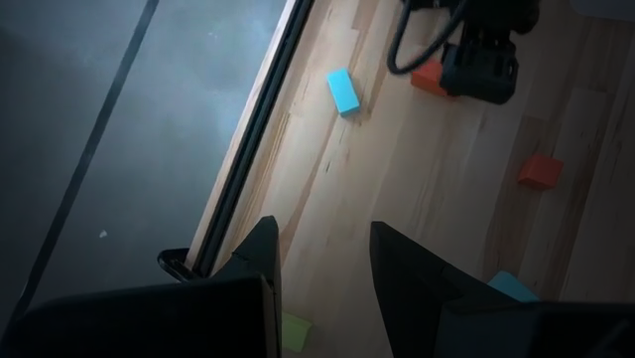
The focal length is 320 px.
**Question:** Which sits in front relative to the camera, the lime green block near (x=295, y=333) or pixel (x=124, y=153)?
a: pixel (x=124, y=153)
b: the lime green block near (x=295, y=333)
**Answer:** b

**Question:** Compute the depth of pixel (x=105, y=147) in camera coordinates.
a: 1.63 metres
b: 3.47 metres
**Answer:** a

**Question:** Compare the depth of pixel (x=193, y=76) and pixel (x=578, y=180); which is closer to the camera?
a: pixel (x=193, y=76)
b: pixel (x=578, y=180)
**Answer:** b

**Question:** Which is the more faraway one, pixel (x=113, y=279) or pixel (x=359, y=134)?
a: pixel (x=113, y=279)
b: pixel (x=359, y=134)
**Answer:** a

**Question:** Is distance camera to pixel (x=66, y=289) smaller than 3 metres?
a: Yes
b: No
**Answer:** a

